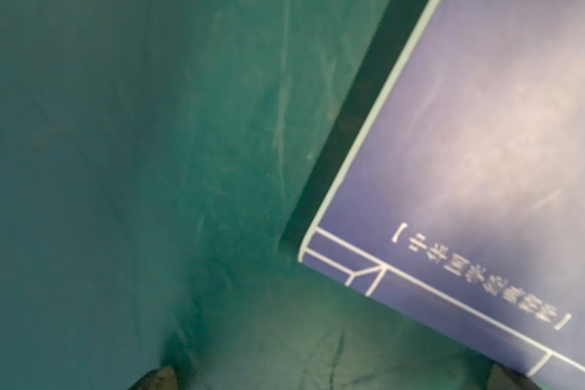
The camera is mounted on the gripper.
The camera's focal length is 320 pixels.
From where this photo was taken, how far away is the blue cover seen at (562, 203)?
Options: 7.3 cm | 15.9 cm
7.3 cm
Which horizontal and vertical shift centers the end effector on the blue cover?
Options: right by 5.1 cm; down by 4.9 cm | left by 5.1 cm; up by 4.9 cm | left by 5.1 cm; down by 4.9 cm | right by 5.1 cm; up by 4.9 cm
right by 5.1 cm; up by 4.9 cm
